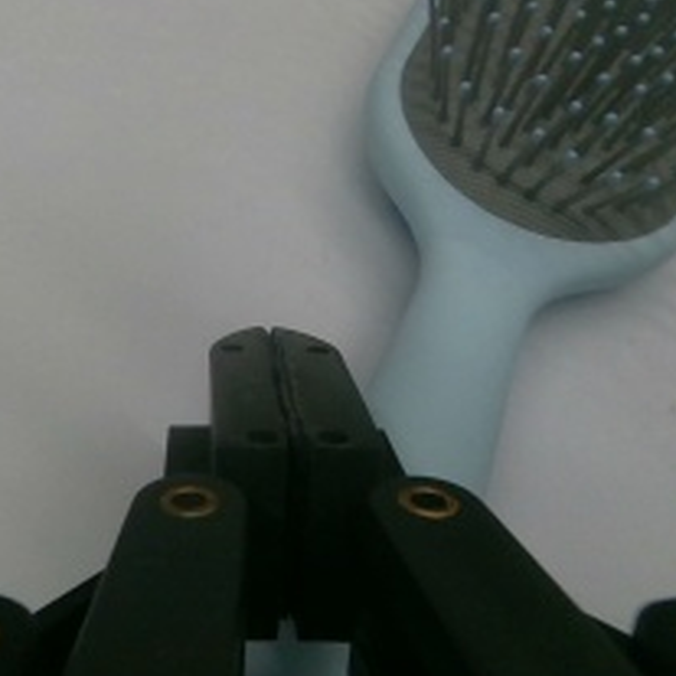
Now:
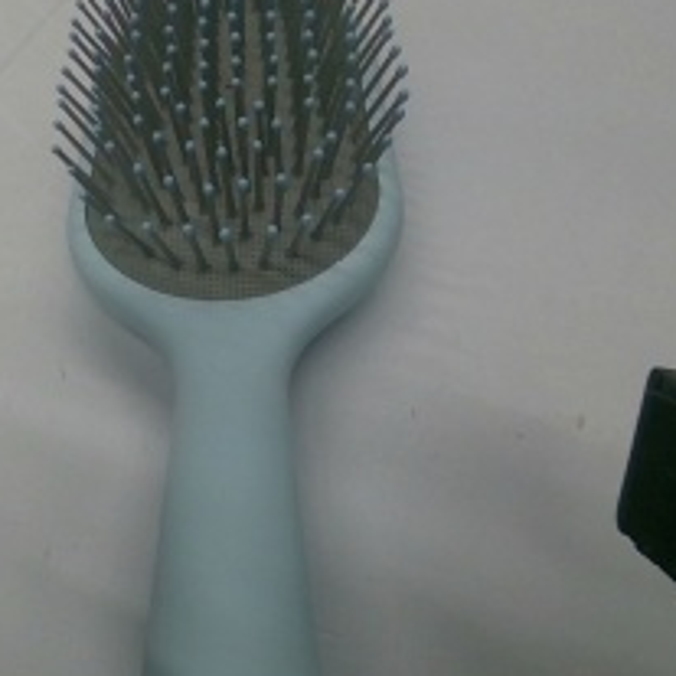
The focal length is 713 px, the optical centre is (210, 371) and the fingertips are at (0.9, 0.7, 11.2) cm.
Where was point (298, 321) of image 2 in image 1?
[564, 273]
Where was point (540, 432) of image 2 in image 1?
out of view
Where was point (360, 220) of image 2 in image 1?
[664, 212]
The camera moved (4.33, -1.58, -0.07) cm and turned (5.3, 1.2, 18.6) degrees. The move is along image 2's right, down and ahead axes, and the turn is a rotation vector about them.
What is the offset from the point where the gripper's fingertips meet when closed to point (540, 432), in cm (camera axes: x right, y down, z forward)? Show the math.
Same point in image 1: out of view, so can't triangulate
Depth by eye ~ 13.4 cm
Right of the camera = (x - centre x) * depth / focal length = (540 - 210) * 13.4 / 713 = 6.2 cm
Down from the camera = (y - centre y) * depth / focal length = (432 - 371) * 13.4 / 713 = 1.1 cm
Offset = (right, down, depth) - fingertips = (6.2, 1.1, 13.4) - (0.9, 0.7, 11.2) = (5.3, 0.4, 2.2) cm
Would the fingertips close on that exact spot? no
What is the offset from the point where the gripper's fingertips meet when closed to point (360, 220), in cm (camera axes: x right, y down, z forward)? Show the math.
Same point in image 1: (664, 212)
Lens distortion: small
Without the rotation = (664, 212) rotated by (-5.3, -1.2, -18.6) degrees = (572, 152)
Shift in x = 572 - 360 = 212 px
Pixels from centre = 572 - 210 = 362 px
Depth = (focal length * move right - pixels from centre * move ahead) / shift = (713 * 4.33 - 362 * (-0.07)) / 212 = (3087.29 - (-25.34)) / 212 = 3112.63 / 212 = 14.7 cm
Right of the camera = (x - centre x) * depth / focal length = (360 - 210) * 14.7 / 713 = 3.1 cm
Down from the camera = (y - centre y) * depth / focal length = (220 - 371) * 14.7 / 713 = -3.1 cm
Offset = (right, down, depth) - fingertips = (3.1, -3.1, 14.7) - (0.9, 0.7, 11.2) = (2.2, -3.8, 3.5) cm
Would the fingertips close on that exact spot? no
